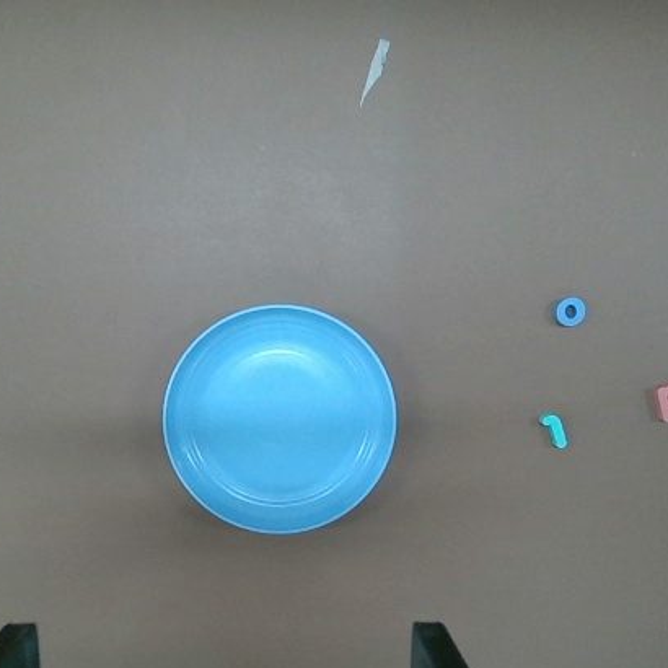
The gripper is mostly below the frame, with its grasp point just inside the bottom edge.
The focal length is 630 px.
the blue plate at (279, 417) side-to-side offset from the jaws ... Right 2cm.
approach-axis distance from the gripper tips to the blue plate at (279, 417) ... 39cm.
the blue plate at (279, 417) above/below tool axis (wrist cam) ... Up 1cm.
